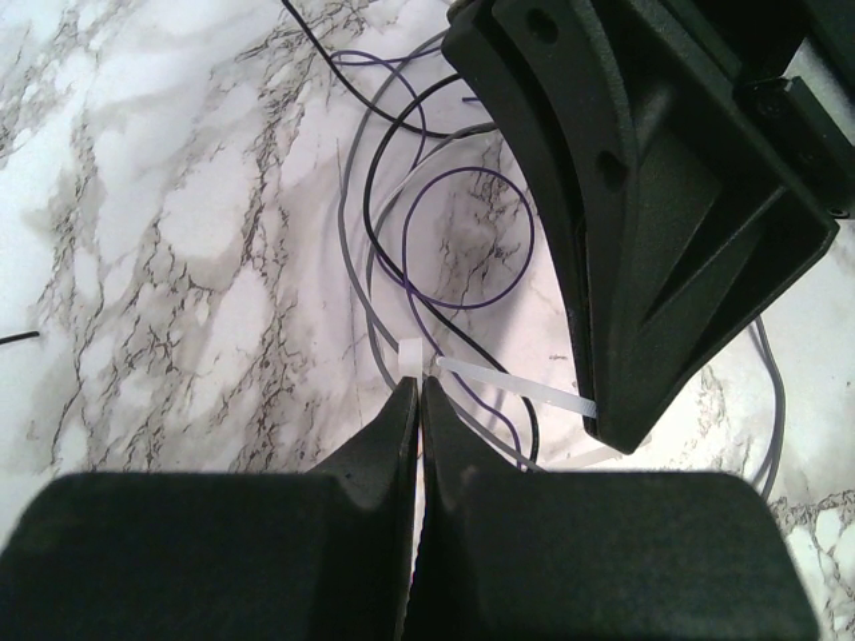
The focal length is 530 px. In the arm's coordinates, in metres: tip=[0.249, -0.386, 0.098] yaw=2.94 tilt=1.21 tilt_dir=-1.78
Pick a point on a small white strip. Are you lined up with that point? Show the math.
Small white strip: at (568, 401)
Where the gripper would land if lowered straight down: (410, 427)
Offset right in the picture ≈ 0.046 m
Offset up in the picture ≈ -0.005 m (as if seen from straight overhead; perspective puts the point's pixel above the landing spot)
Picture right, in the arm's axes = (cos(yaw), sin(yaw)) = (cos(2.94), sin(2.94)) = (-0.980, 0.200)
Picture up, in the arm's axes = (-sin(yaw), cos(yaw)) = (-0.200, -0.980)
Move = offset right × picture right + offset up × picture up = 0.046 × (-0.980, 0.200) + (-0.005) × (-0.200, -0.980) = (-0.044, 0.014) m
Target = tip + move = (0.249, -0.386) + (-0.044, 0.014) = (0.205, -0.372) m
Length of the move = √((-0.044)² + 0.014²) = 0.046 m
Lined up (within 0.02 m)? 0.046 ≥ 0.02, so no
